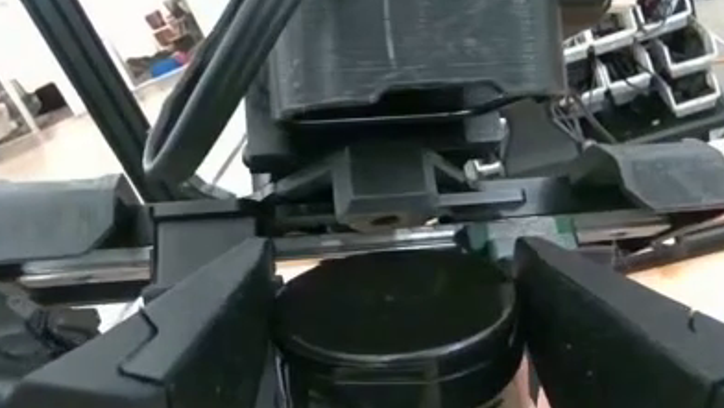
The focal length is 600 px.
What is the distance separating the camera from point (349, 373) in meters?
0.09

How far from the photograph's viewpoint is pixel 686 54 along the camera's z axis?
204.9 centimetres

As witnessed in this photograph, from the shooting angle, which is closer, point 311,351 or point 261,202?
point 311,351

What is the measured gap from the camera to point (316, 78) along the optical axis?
0.300ft

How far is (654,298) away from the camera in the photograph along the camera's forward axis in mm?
82

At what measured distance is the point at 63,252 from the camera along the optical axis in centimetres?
11.5

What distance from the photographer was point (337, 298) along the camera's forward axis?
100 mm

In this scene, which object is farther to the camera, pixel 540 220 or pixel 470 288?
pixel 540 220

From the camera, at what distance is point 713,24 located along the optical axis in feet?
9.65

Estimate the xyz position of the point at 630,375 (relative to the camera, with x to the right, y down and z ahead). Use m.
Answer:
(0.032, 0.020, 0.075)

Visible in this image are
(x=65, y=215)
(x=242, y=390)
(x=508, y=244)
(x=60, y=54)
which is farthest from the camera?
(x=60, y=54)

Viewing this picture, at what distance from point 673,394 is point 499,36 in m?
0.05

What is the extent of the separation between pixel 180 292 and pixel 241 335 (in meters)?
0.01

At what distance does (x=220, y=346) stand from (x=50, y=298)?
0.285 feet

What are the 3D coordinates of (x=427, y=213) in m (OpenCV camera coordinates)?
(0.014, 0.002, 0.129)

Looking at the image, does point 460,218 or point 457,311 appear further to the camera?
point 460,218

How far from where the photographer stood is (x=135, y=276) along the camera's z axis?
0.443 feet

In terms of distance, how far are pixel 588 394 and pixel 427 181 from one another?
0.06 m

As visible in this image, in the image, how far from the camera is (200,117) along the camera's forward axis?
0.10 meters

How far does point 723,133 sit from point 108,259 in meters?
2.41

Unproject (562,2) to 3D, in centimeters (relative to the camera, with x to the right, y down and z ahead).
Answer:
(3.2, -3.2, 9.3)

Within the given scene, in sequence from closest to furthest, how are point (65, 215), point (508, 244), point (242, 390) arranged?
point (242, 390) < point (65, 215) < point (508, 244)

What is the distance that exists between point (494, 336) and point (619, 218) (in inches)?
2.84
